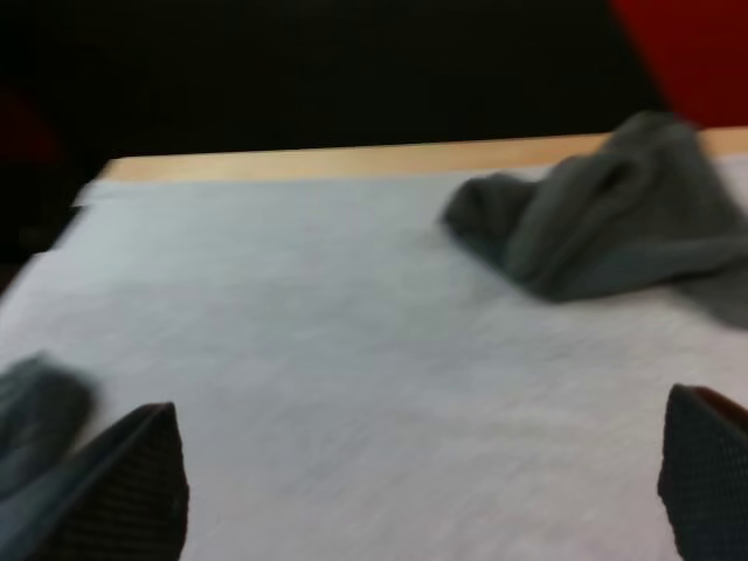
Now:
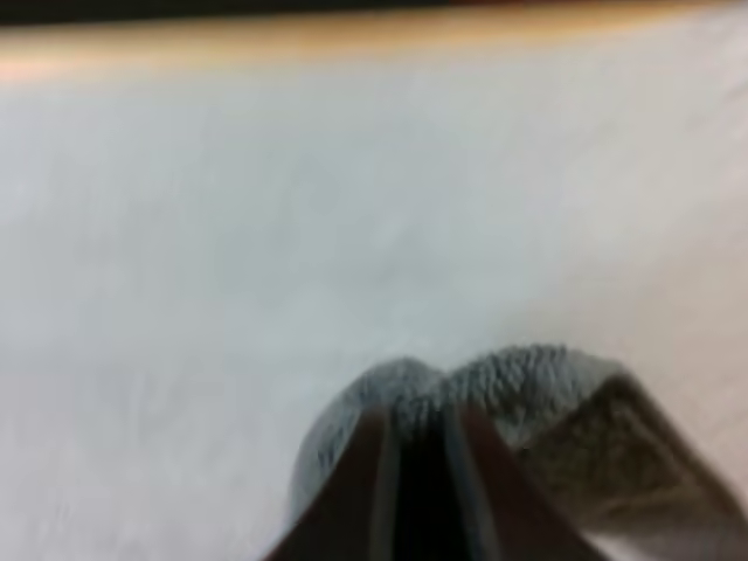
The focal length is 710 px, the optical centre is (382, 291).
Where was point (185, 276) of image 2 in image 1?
[348, 370]
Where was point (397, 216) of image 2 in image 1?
[540, 330]
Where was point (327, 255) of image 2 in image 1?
[472, 359]
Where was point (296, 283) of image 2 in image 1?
[441, 381]
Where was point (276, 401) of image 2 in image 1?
[409, 481]
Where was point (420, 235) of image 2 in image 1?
[559, 347]
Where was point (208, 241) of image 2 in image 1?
[372, 344]
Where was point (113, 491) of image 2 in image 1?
[255, 546]
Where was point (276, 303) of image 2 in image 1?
[421, 396]
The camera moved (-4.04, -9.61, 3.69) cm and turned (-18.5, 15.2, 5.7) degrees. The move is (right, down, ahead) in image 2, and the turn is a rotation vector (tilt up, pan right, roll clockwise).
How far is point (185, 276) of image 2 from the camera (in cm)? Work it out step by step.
Match in image 1: (348, 370)
Lens distortion: small
Without the rotation = (348, 370) rotated by (18.5, -15.2, -5.7) degrees = (145, 149)
Shift in y = 149 - 276 = -127 px
Pixels from centre = 149 - 291 = -142 px
Depth = (focal length * move down - pixels from centre * move ahead) / shift = (710 * (-9.61) - (-142) * 3.69) / (-127) = (-6823.1 - (-523.98)) / (-127) = -6299.12 / (-127) = 49.6 cm
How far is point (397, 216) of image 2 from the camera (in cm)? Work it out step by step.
Match in image 1: (540, 330)
Lens distortion: small
Without the rotation = (540, 330) rotated by (18.5, -15.2, -5.7) degrees = (341, 90)
Shift in y = 90 - 216 = -126 px
Pixels from centre = 90 - 291 = -201 px
Depth = (focal length * move down - pixels from centre * move ahead) / shift = (710 * (-9.61) - (-201) * 3.69) / (-126) = (-6823.1 - (-741.69)) / (-126) = -6081.41 / (-126) = 48.3 cm
